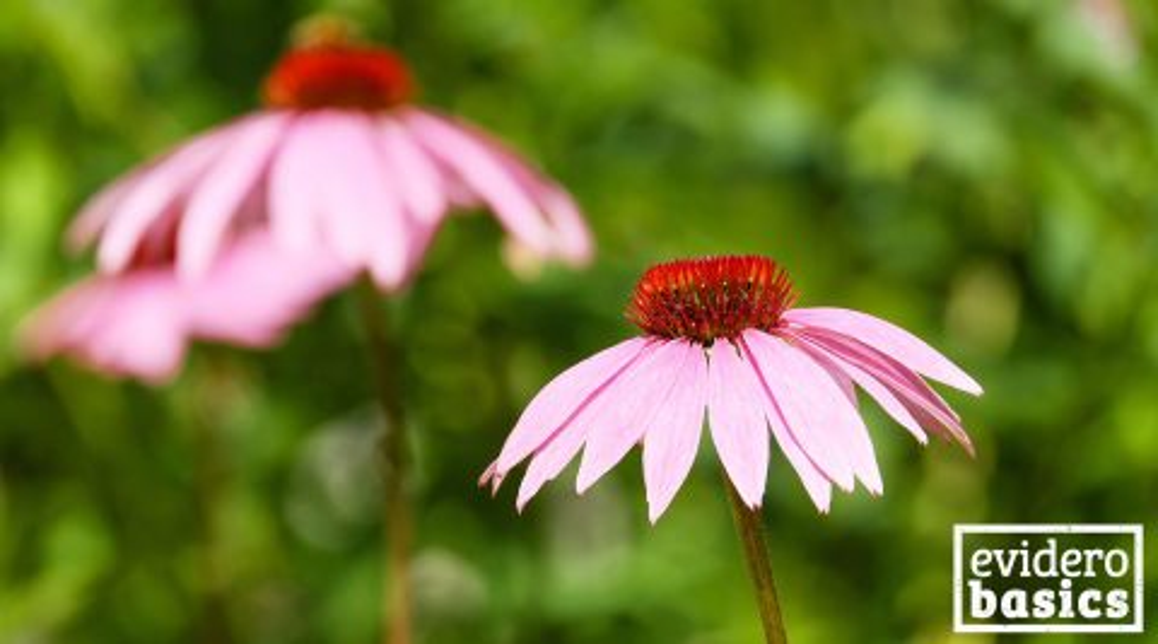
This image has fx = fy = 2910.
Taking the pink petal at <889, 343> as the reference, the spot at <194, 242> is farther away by 20.2 centimetres.
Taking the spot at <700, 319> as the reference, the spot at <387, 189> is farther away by 18.5 centimetres.
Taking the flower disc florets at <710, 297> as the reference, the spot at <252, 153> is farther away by 19.5 centimetres.
